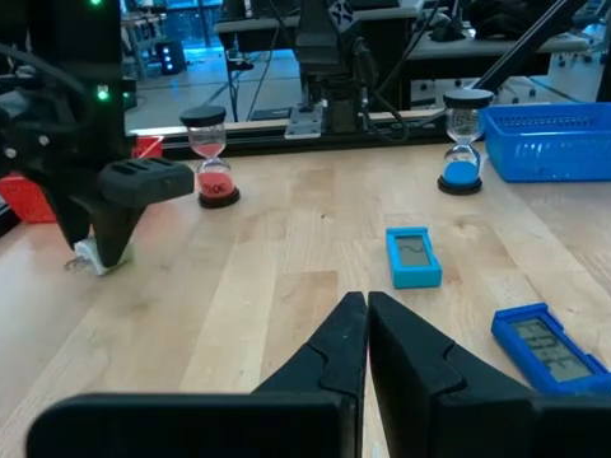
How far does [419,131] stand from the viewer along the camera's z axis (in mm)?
561

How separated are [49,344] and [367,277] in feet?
0.757

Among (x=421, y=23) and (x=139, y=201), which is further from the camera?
(x=421, y=23)

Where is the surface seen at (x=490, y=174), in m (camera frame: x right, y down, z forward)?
(0.210, -0.061, 0.458)

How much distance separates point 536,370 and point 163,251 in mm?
309

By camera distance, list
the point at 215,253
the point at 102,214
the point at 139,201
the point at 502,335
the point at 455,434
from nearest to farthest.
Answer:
the point at 455,434
the point at 502,335
the point at 139,201
the point at 102,214
the point at 215,253

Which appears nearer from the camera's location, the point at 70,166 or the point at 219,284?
the point at 70,166

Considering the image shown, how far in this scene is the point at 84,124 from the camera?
0.930 ft

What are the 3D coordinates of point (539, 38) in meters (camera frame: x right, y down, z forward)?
(0.287, -0.233, 0.491)

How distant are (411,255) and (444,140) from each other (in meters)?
0.302

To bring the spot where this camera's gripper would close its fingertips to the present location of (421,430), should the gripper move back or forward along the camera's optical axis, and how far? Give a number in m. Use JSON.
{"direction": "back", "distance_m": 0.047}

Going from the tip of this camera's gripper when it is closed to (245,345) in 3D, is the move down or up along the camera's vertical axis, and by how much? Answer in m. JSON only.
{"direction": "down", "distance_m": 0.056}

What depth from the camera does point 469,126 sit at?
0.401 m

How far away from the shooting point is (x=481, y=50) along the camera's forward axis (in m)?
0.821

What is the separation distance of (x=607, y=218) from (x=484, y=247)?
0.128 meters

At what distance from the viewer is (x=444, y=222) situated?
0.379 m

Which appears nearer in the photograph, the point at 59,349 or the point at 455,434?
the point at 455,434

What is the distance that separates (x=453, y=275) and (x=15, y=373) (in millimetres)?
307

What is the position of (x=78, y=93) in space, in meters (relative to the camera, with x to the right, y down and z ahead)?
(-0.148, -0.088, 0.274)

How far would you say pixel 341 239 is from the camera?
36.9 cm

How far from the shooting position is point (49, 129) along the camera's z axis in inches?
10.64

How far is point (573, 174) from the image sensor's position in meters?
0.420

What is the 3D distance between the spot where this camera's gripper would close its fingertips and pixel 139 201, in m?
0.199

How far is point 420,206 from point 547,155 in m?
0.143

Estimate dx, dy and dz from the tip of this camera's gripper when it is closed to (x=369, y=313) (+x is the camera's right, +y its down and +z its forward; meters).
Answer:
(-0.001, -0.002, -0.018)

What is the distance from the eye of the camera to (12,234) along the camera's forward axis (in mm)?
441

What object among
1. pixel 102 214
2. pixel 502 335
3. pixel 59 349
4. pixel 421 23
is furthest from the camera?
pixel 421 23
